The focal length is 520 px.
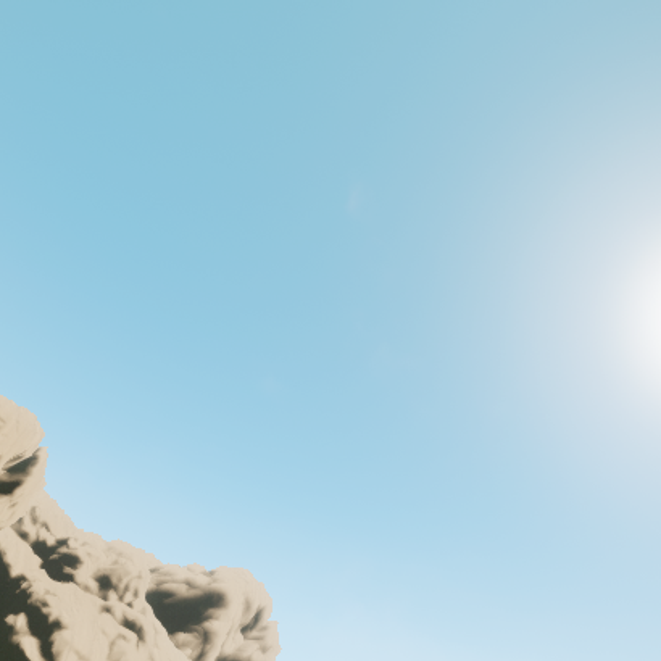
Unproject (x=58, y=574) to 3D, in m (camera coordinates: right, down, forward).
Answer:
(-31.45, 29.15, 59.50)

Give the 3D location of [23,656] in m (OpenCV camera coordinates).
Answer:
(-27.29, 29.65, 44.94)

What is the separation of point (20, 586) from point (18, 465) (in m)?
16.0

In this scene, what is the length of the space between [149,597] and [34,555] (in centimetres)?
1933

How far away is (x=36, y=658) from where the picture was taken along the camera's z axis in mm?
44810

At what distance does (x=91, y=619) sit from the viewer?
2074 inches

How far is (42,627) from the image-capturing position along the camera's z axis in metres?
48.5

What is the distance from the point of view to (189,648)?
6754cm

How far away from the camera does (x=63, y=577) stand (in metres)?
59.1

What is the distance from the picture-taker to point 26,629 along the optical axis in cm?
4738

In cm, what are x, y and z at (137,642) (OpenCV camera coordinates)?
(-2051, 3404, 5336)

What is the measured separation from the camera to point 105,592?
5962 centimetres

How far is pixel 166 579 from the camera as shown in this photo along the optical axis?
247 feet

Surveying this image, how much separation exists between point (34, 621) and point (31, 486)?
14618mm

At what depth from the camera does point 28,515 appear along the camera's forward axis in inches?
2525
